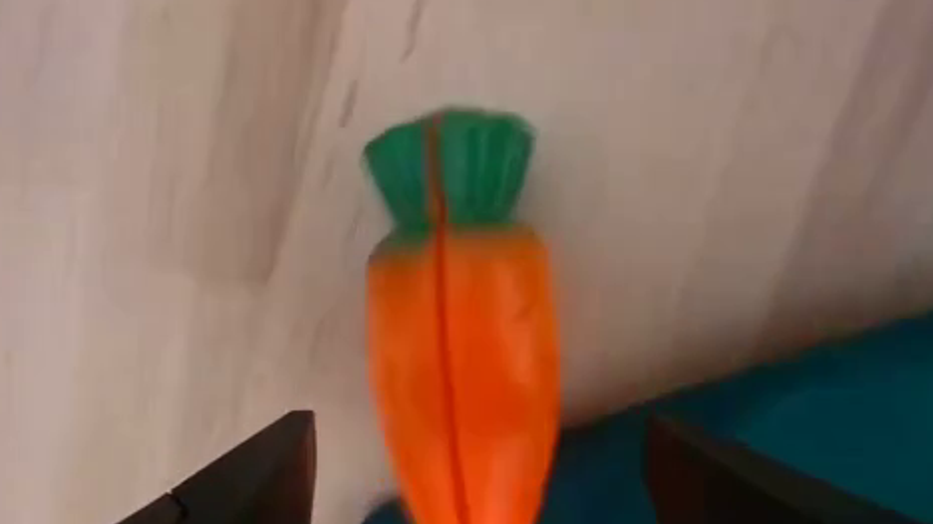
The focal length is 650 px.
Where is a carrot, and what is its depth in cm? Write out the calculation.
Location: (463, 333)
Opposite edges: (369, 353), (558, 341)
Size in the image = sqrt((558 - 369)^2 + (353 - 341)^2) = 189 px
Real size: about 3.6 cm
Depth = focal length * real size / size in the image = 650 * 3.6 / 189 = 12.4 cm
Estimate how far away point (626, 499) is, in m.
0.139
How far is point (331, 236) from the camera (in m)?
0.150
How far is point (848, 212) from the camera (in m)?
0.138
